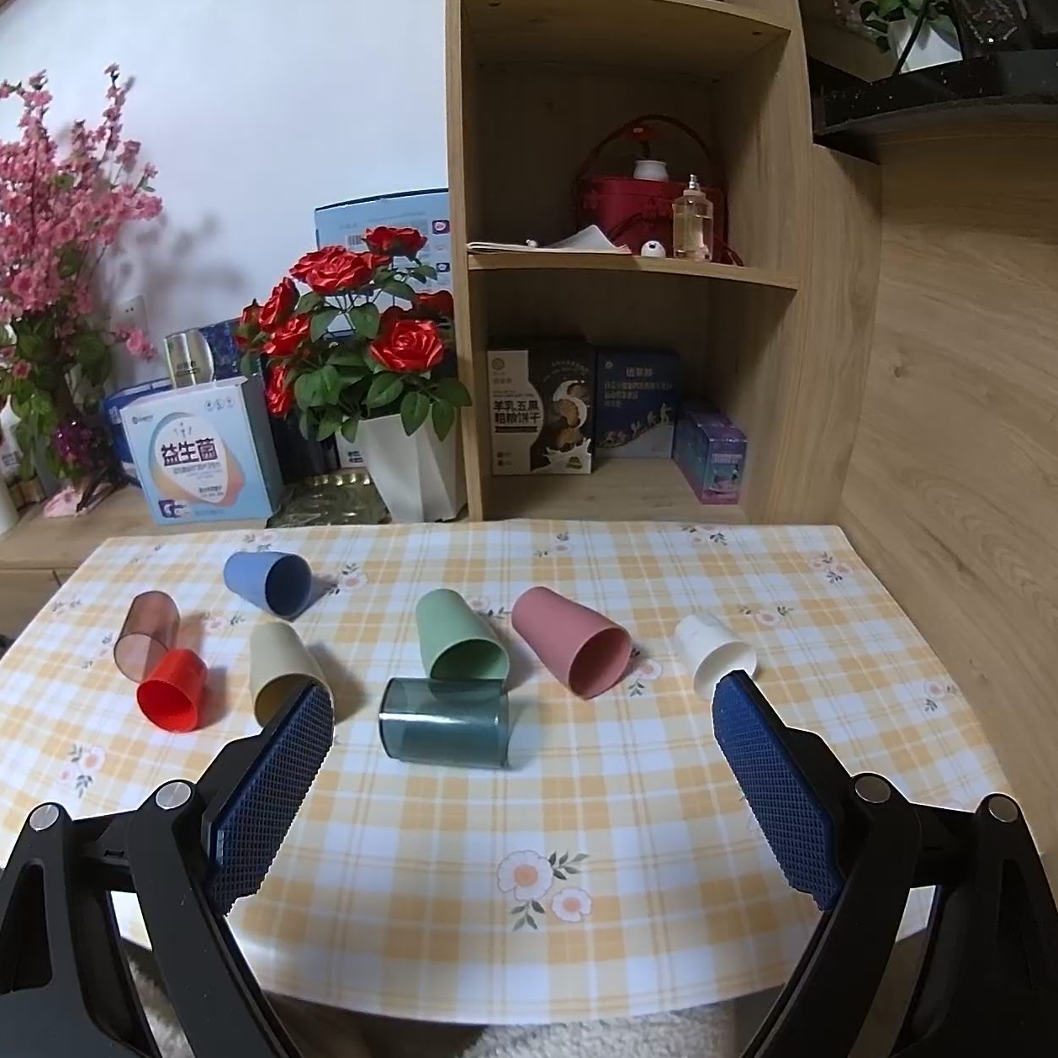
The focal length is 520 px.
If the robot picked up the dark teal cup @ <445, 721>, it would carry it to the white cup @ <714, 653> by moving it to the right in the frame.
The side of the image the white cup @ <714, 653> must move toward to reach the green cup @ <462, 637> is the left.
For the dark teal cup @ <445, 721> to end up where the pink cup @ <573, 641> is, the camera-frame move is 97mm right, 48mm up and 60mm forward.
